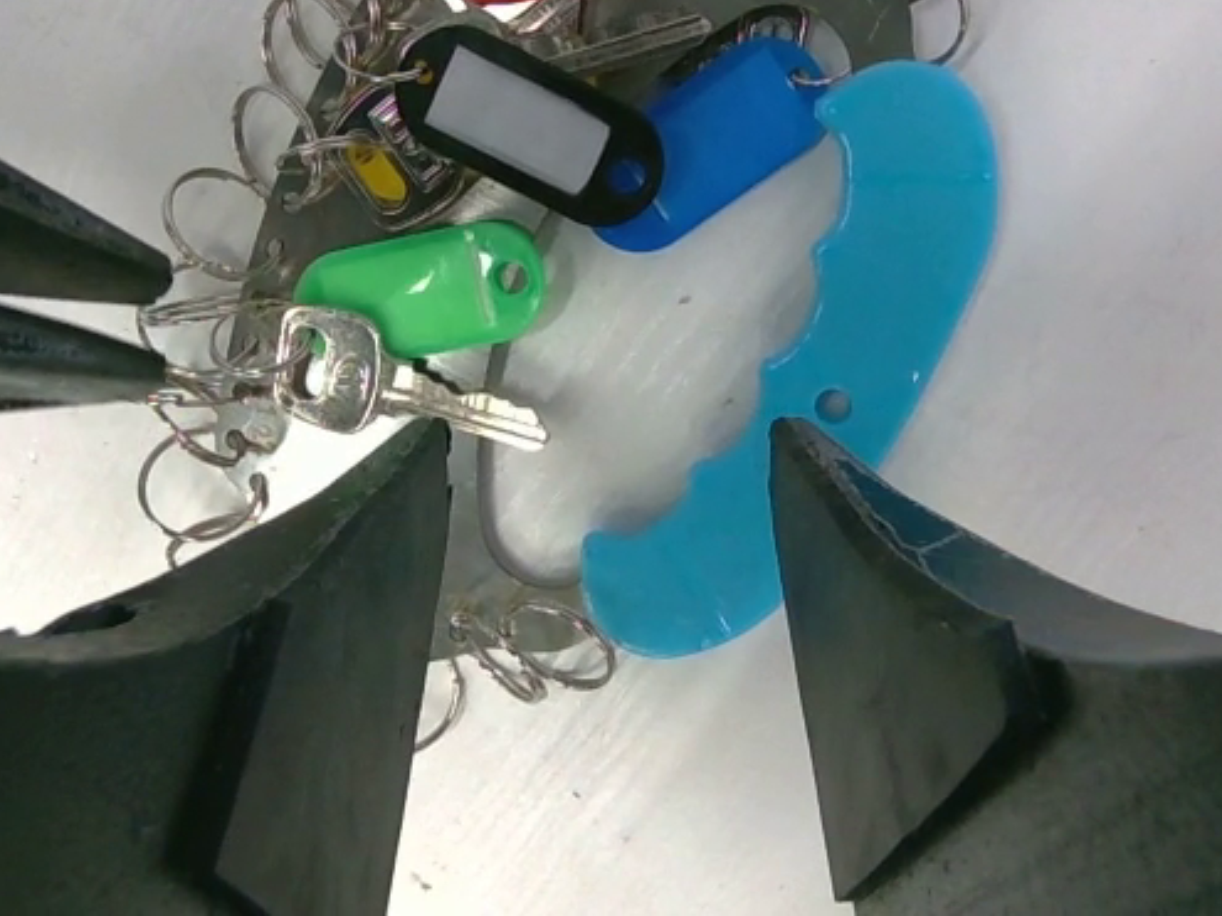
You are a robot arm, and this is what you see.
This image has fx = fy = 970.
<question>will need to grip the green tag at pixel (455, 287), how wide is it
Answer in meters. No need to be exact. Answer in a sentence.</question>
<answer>It's about 0.02 m across.</answer>
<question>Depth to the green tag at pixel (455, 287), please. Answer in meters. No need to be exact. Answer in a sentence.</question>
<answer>Its depth is about 0.17 m.</answer>
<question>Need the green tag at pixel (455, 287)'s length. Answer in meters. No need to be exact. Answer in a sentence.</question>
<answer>It's 0.04 m long.</answer>
